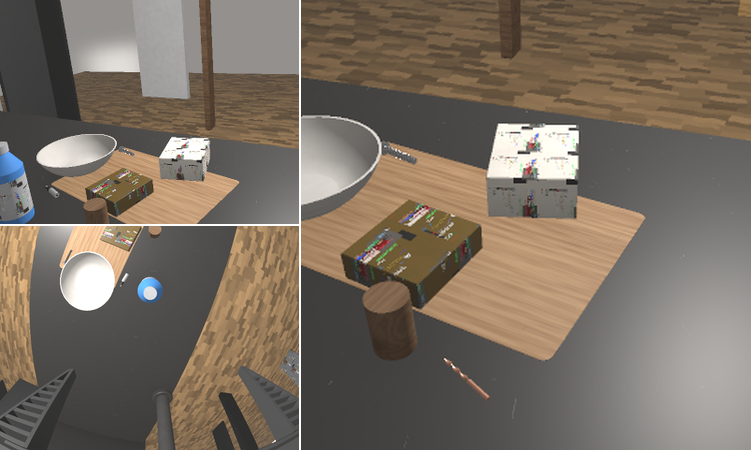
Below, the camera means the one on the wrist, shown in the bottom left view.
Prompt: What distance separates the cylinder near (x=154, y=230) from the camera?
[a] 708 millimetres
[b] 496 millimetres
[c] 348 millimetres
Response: [c]

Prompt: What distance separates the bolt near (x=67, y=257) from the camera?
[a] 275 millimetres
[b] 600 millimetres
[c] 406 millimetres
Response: [c]

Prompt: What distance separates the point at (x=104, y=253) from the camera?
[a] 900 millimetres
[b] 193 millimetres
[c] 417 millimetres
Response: [c]

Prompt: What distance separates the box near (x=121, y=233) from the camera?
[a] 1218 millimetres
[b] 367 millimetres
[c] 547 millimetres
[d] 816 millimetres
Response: [b]

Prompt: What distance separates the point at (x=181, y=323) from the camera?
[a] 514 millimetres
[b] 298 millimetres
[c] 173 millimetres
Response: [a]

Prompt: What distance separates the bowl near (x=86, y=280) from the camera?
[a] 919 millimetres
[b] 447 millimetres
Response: [b]

